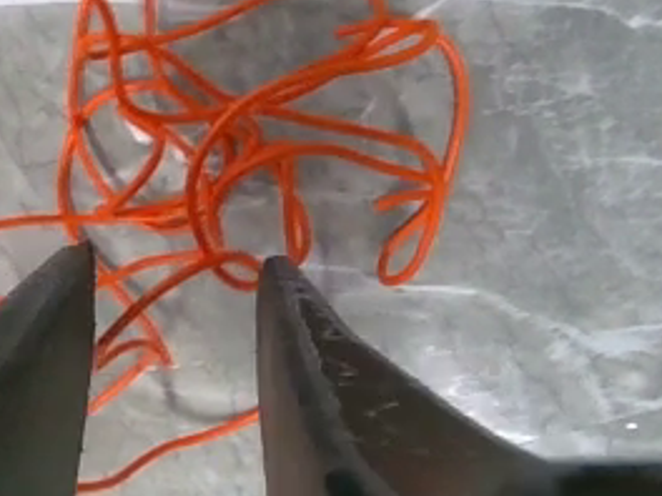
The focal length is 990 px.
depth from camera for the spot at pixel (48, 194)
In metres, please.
0.202 m.
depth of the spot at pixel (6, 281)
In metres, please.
0.210 m.
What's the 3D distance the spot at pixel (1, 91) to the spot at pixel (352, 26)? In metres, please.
0.076 m.
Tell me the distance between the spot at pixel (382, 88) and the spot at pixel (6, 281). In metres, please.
0.092 m.
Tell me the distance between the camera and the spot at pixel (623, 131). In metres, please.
0.178 m.
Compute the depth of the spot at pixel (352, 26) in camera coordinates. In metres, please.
0.182 m.
